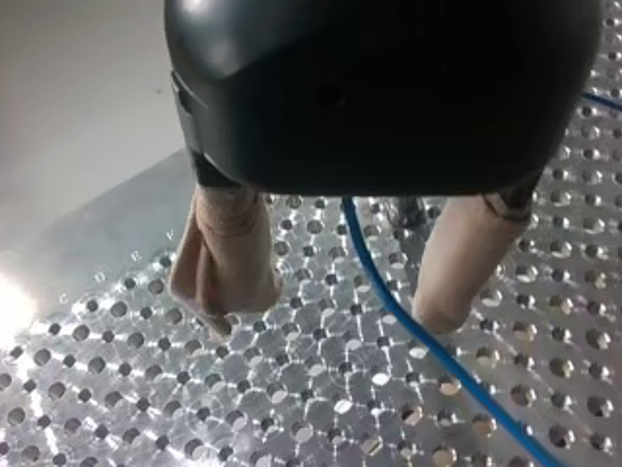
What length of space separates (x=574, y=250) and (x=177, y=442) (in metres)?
0.192

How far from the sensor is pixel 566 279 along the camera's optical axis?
0.258 m

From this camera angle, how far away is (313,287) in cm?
27.4

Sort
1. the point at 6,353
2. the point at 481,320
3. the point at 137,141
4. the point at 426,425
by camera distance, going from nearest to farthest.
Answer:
the point at 426,425
the point at 481,320
the point at 6,353
the point at 137,141

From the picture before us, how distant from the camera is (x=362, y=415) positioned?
0.782 feet

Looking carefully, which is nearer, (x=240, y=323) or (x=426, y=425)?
(x=426, y=425)

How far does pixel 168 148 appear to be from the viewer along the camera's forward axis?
128.2cm

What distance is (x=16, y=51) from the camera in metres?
1.537

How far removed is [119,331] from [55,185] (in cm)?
110.3

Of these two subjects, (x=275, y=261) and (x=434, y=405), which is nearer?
(x=434, y=405)

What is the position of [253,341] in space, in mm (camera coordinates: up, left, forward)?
(-48, 26, 264)

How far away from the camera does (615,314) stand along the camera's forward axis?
9.67 inches

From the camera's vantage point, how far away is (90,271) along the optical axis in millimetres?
298

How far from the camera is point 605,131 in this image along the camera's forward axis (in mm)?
299

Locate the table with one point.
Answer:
(138, 409)

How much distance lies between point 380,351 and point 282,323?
0.046 meters

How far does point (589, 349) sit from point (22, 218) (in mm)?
1224

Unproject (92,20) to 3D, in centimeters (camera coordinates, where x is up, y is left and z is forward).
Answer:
(55.4, 56.9, 156.7)
